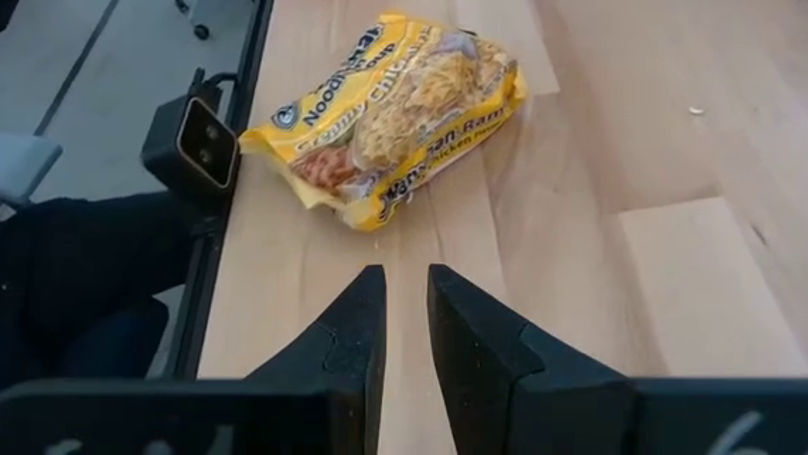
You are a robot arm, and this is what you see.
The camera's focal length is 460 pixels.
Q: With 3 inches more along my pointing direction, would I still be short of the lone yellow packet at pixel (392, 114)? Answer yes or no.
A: yes
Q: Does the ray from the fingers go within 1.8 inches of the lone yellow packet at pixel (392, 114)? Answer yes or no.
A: yes
